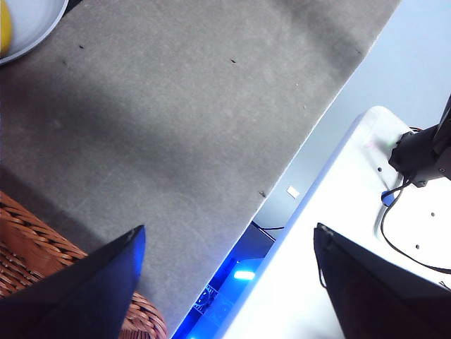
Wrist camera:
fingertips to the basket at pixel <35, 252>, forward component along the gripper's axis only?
Around 9.9 cm to go.
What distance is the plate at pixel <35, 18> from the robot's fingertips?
I'd put it at 33.3 cm.
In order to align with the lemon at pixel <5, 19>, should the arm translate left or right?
Pretty sure it's left.
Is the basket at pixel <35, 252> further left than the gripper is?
yes
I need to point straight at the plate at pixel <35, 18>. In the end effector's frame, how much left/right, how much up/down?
The in-plane displacement from the gripper axis to the plate at pixel <35, 18> amounts to 19.9 cm to the left and 10.3 cm up.
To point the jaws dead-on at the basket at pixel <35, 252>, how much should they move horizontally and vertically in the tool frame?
It's 15.3 cm to the left and 7.7 cm down in the gripper's frame.
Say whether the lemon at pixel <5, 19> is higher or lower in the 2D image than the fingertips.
The lemon at pixel <5, 19> is higher in the 2D image.
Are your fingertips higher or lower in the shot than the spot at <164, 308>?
The fingertips are higher in the shot.
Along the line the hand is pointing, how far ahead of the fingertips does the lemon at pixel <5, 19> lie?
That'd be 20.1 cm.
